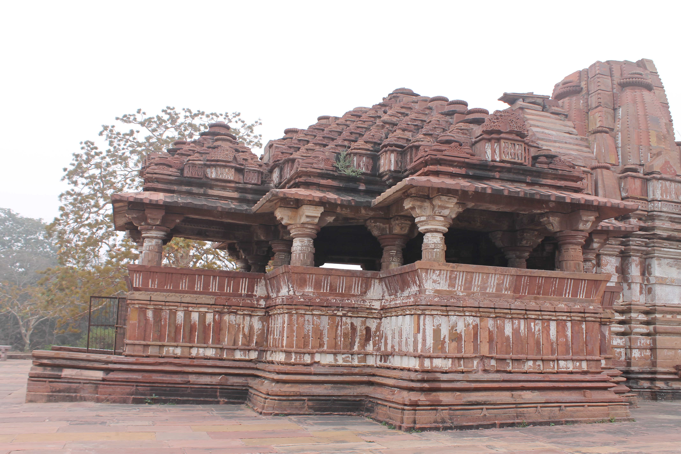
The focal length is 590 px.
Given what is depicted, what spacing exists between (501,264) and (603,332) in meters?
3.53

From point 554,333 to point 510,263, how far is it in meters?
2.64

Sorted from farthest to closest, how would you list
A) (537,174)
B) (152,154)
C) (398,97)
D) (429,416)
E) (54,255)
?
(54,255) → (398,97) → (152,154) → (537,174) → (429,416)

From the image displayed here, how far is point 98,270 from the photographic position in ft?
84.4

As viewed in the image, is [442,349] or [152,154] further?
[152,154]

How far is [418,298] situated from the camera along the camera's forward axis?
865cm

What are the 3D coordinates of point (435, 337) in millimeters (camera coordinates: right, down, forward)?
(1376, 1600, 8531)

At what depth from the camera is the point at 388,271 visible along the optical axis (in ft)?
31.9

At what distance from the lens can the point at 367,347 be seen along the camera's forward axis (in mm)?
9852

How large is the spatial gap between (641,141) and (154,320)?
13439mm

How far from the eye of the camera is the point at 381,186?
10992mm

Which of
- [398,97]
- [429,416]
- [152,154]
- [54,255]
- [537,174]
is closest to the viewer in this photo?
[429,416]

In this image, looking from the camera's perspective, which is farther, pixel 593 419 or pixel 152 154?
pixel 152 154

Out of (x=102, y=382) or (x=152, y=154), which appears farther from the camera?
(x=152, y=154)

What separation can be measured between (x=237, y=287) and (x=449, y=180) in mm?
4450

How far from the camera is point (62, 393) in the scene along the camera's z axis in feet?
33.2

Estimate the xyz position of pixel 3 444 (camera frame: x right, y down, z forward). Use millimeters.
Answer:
(-3694, 2384, 6465)

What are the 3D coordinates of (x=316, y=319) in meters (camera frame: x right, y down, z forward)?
(-0.39, 1.51, 9.68)

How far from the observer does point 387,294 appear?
9906mm

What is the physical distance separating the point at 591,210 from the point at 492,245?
12.3ft

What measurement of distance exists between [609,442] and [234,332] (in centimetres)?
631

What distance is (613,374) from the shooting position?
10.4 meters

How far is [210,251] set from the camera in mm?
26188
